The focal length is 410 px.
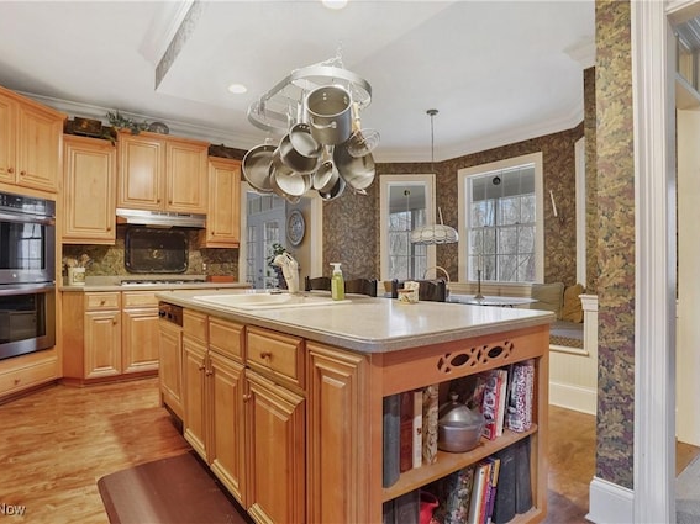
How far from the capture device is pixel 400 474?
4.28 ft

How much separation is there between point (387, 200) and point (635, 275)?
14.0ft

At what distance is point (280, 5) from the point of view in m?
2.24

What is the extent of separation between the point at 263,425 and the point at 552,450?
1.84 m

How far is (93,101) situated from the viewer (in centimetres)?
397

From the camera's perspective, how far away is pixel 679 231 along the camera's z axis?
8.33 ft

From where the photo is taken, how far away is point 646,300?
163cm

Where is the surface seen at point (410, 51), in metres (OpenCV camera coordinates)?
(0.45, -1.58, 3.03)

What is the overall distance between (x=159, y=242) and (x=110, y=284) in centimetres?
66

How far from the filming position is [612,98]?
1.75 metres

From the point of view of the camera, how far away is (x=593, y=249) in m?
2.91

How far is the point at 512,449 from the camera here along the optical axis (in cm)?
162

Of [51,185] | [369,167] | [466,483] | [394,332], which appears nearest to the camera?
[394,332]

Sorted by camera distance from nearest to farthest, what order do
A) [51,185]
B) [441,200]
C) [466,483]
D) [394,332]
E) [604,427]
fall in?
[394,332] < [466,483] < [604,427] < [51,185] < [441,200]

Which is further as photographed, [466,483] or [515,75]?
[515,75]

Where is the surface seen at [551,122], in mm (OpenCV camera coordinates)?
(2241, -1553, 4505)

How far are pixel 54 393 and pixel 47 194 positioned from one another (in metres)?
1.67

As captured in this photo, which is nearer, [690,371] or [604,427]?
[604,427]

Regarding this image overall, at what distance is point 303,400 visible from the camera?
4.38 feet

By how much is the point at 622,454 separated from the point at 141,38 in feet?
12.4

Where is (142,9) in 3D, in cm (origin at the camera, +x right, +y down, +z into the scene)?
(-131, -161, 258)

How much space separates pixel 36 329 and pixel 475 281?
15.5 feet

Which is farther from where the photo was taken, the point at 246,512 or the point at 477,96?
the point at 477,96
